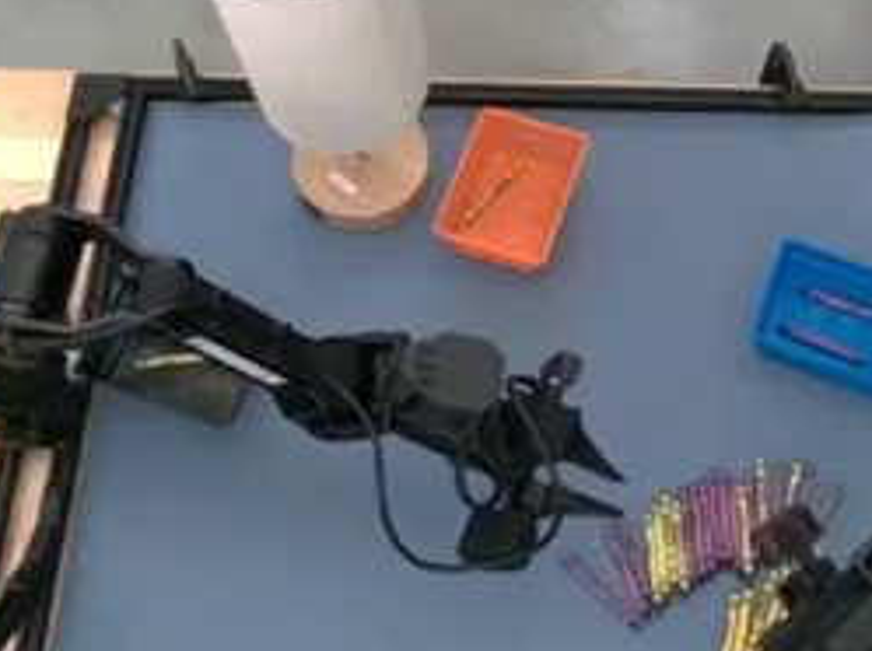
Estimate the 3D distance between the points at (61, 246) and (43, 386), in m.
0.25
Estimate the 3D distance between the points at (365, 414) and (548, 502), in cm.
15.8
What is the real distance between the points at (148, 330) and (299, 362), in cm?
12.6
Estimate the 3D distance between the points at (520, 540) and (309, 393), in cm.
19.4
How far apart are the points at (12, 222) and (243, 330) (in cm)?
16.3
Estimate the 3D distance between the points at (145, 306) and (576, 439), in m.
0.36
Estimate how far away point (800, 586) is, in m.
0.85
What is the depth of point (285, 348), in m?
0.81
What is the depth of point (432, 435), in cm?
87.2
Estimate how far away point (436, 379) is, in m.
0.80
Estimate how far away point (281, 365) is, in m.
0.80
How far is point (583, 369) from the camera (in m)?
0.92
